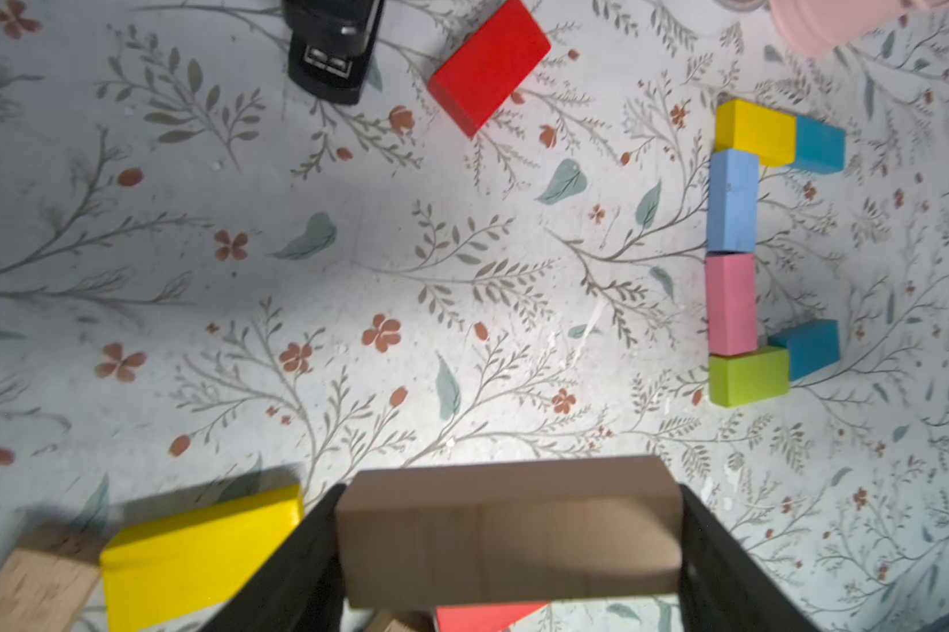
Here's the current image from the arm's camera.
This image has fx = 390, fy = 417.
(1) Find the true width of the light blue block at [732, 200].
1: 0.032 m
2: 0.055 m
Solution: 1
(2) Next: overall length of the pink block at [731, 303].
1: 0.092 m
2: 0.040 m
3: 0.061 m
Solution: 3
(3) I want to know how far the lime green block at [746, 377] is from the yellow block at [755, 129].
1: 0.151 m
2: 0.044 m
3: 0.100 m
4: 0.066 m
Solution: 1
(4) Longest side of the light blue block at [732, 200] — how long?
1: 0.061 m
2: 0.032 m
Solution: 1
(5) To pick up the pink block at [731, 303], how wide is it across?
1: 0.051 m
2: 0.032 m
3: 0.021 m
Solution: 2
(6) The plain wood block at [507, 510] is how far from the camera?
1: 0.161 m
2: 0.325 m
3: 0.079 m
Solution: 3
